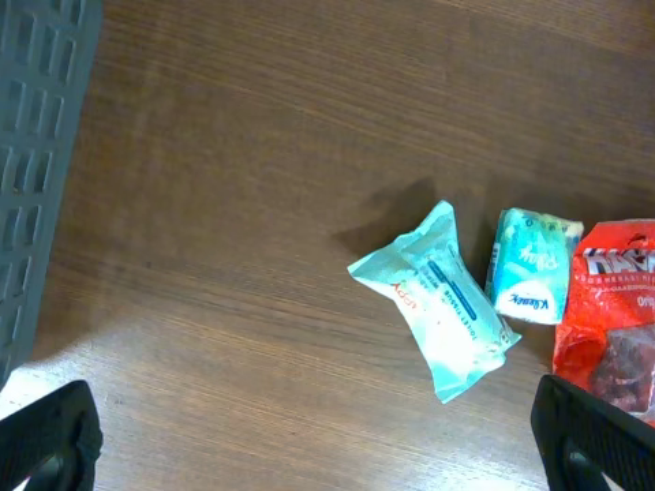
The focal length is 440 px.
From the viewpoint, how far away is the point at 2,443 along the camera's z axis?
0.07 m

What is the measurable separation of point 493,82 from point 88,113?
308 millimetres

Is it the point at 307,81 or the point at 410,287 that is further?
the point at 307,81

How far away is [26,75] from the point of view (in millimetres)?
244

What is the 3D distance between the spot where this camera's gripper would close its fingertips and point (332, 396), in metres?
0.28

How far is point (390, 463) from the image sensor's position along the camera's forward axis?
0.36m

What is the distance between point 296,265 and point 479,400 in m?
0.18

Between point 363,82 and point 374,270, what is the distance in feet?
0.46

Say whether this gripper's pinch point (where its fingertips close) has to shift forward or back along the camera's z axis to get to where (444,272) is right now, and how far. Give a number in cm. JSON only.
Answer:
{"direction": "forward", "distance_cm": 20.8}

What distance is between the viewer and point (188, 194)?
341mm

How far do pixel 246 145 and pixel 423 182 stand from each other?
0.451 ft

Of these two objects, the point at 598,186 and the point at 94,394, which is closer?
the point at 598,186

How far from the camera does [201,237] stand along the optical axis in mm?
344

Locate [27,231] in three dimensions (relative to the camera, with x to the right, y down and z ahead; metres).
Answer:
(-0.203, -0.010, 0.293)

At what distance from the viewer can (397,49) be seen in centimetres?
32.8

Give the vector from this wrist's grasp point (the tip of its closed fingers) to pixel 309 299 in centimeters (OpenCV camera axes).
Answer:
(-1.2, 0.8, 25.3)

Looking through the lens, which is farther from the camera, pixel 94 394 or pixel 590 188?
pixel 94 394

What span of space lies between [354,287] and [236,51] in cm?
20.0

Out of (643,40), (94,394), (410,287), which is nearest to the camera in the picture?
(410,287)

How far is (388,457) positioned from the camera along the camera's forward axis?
361mm

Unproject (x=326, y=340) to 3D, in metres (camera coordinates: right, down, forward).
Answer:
(-0.001, 0.075, 0.351)

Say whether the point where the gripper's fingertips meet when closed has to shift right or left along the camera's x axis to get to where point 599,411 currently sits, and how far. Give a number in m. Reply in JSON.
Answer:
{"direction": "right", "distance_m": 0.050}

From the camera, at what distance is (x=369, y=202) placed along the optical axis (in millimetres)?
340

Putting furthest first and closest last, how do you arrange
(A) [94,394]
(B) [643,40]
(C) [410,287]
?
(A) [94,394] > (B) [643,40] > (C) [410,287]

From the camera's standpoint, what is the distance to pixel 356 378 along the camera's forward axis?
0.35 meters

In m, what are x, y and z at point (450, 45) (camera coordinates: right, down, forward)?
(0.091, -0.147, 0.327)

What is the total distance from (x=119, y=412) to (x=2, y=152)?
22.5cm
